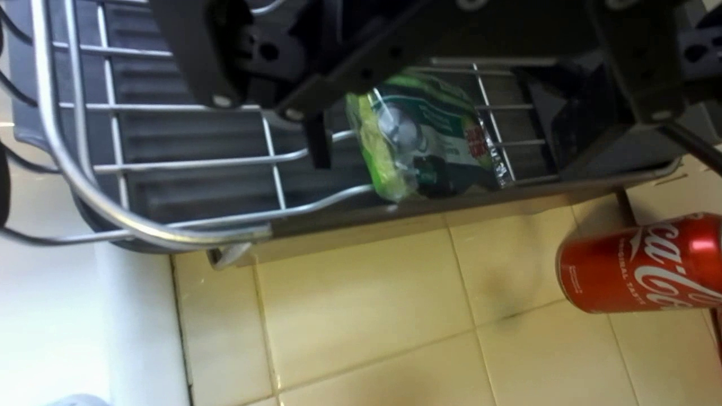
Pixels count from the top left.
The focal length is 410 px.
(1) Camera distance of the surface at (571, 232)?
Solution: Depth: 40.5 cm.
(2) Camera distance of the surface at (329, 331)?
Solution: Depth: 29.1 cm.
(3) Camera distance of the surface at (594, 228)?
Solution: Depth: 41.9 cm.
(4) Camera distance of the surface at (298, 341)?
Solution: Depth: 28.2 cm.
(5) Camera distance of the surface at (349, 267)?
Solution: Depth: 30.8 cm.
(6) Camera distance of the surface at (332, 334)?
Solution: Depth: 29.2 cm.
